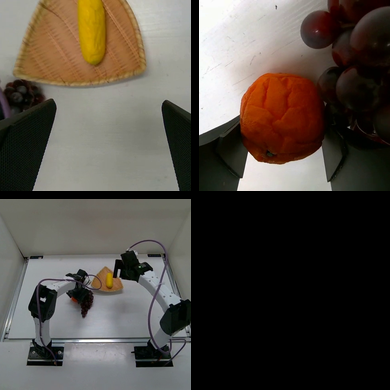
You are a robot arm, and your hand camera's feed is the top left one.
required lateral move for the woven fruit bowl at pixel (56, 53)	left
end effector tip to the yellow fruit at pixel (91, 26) distance	18.1 cm
remaining gripper advance to the woven fruit bowl at pixel (56, 53)	17.4 cm
